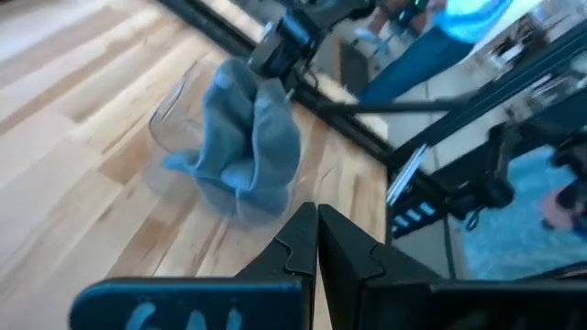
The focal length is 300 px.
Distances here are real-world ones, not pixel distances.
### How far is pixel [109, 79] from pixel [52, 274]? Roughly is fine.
28 centimeters

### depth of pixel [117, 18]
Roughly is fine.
50 centimeters

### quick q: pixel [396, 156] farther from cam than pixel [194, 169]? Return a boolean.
true

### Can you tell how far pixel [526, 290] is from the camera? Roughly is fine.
4 centimeters

